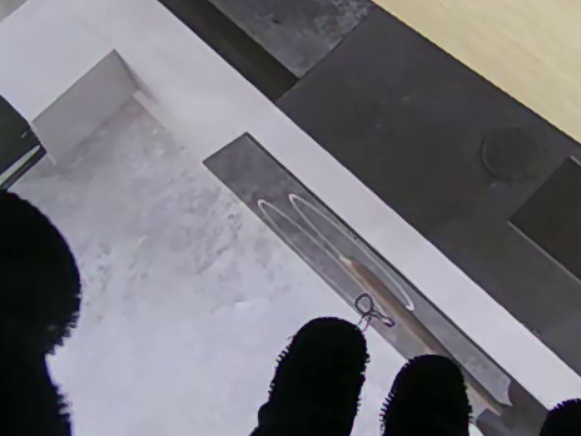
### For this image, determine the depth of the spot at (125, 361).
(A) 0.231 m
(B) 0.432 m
B

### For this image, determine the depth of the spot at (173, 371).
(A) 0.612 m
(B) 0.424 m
B

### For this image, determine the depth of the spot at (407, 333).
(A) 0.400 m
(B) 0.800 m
A

